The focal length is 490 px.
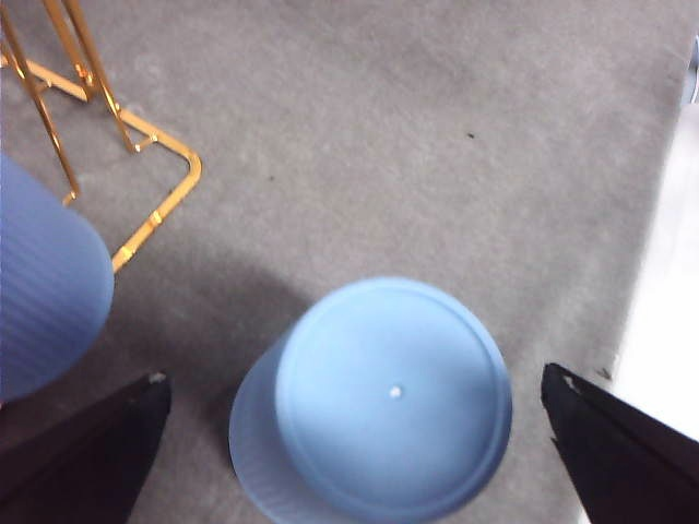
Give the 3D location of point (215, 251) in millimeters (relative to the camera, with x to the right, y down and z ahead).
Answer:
(-73, -6, 255)

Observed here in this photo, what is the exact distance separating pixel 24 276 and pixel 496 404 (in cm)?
13.8

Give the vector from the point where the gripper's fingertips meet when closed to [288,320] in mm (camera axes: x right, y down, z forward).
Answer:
(-36, 0, 126)

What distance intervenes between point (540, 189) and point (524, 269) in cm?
5.8

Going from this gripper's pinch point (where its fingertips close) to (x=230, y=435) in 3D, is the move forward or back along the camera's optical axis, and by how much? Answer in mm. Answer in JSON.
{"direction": "forward", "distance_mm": 87}

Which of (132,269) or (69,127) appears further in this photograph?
(69,127)

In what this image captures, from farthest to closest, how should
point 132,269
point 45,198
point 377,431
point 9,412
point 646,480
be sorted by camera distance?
1. point 132,269
2. point 9,412
3. point 45,198
4. point 377,431
5. point 646,480

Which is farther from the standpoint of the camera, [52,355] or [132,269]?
[132,269]

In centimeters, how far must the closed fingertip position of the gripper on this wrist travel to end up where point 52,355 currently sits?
12.0

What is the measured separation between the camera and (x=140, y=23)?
30.4 centimetres

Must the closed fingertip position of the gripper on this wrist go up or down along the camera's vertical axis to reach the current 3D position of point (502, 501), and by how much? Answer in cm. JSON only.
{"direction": "down", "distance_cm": 8.2}

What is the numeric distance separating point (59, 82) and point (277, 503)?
254mm

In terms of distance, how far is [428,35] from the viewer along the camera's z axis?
13.49 inches

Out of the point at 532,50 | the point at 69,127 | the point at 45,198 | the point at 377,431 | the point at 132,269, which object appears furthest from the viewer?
the point at 532,50

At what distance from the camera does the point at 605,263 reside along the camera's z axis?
0.295 meters

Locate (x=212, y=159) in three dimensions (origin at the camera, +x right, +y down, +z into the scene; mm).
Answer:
(-81, -57, 276)

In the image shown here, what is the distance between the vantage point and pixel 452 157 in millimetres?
306

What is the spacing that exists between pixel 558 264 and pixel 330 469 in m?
0.224

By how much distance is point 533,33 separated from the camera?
363mm

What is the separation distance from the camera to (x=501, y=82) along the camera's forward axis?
33.8 cm

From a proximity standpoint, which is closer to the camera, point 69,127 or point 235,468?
point 235,468

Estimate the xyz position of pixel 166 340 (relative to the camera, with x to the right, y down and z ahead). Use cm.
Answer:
(-9.0, 3.7, 23.4)

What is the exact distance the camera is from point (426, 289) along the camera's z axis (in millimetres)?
124

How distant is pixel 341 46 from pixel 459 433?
28.1cm

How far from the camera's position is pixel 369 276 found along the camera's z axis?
0.266 meters

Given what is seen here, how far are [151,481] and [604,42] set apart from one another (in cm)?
40.9

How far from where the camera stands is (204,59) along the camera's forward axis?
11.88 inches
